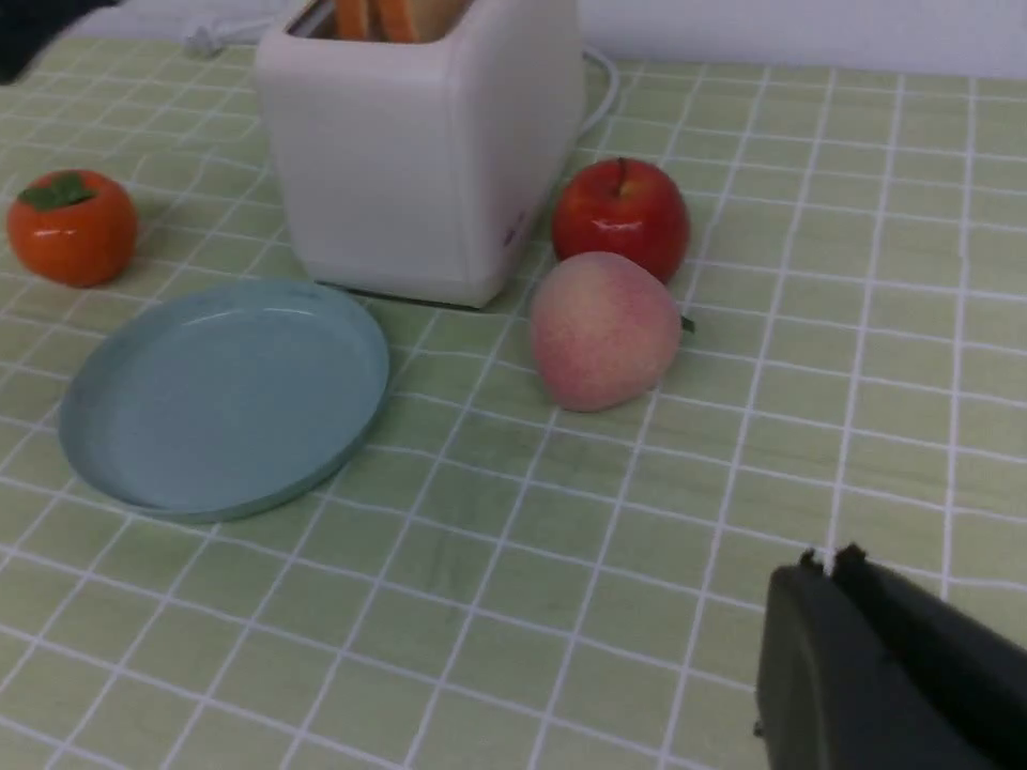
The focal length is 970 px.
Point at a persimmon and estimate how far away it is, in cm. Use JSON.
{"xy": [73, 215], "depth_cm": 63.2}
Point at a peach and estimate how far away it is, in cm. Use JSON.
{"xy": [606, 313], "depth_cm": 48.3}
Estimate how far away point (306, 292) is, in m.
0.610
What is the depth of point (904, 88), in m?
0.701
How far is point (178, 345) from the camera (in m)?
0.611
